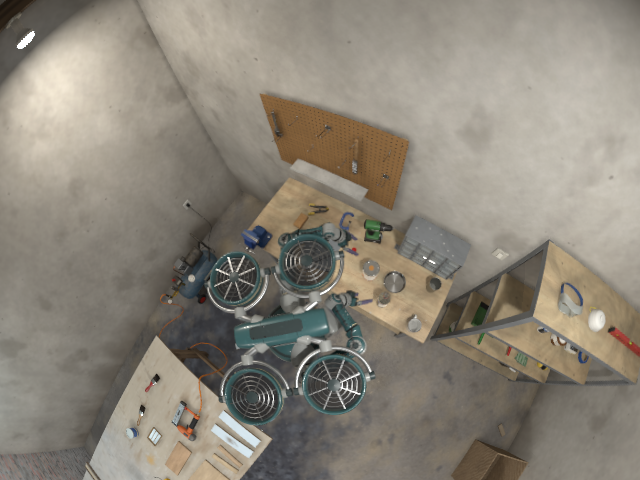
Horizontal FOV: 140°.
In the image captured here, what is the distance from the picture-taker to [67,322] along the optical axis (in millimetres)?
1557

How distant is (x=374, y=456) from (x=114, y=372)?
317.9 centimetres

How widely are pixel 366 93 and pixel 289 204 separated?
45.86 inches

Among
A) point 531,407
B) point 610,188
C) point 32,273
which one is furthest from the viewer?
point 531,407

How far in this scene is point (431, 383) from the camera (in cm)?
210.1

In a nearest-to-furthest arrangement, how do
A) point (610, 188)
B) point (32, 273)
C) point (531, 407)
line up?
point (610, 188)
point (32, 273)
point (531, 407)

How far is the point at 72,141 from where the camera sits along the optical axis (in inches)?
45.04

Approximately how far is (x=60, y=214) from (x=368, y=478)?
350.3 centimetres

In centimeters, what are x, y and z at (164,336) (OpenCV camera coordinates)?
(-181.1, 112.4, 254.0)

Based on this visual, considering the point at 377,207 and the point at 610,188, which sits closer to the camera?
the point at 610,188

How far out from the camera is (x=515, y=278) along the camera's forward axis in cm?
137.8

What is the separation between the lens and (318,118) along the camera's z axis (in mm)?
1276

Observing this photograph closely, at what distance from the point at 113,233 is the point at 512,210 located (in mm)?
2850

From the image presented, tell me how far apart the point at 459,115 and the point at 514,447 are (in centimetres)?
310.5

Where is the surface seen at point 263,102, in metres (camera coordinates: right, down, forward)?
(-0.337, -0.820, 1.393)

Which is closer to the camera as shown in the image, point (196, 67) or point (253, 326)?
point (253, 326)

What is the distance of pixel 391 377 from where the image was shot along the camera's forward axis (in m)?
2.181

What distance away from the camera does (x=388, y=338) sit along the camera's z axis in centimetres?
233.9

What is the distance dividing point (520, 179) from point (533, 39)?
58.9 centimetres

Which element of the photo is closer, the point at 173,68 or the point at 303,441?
the point at 173,68

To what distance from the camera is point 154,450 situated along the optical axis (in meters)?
1.343

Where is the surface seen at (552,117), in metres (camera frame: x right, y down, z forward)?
(0.766, -0.403, 0.553)

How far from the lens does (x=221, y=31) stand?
1022 mm
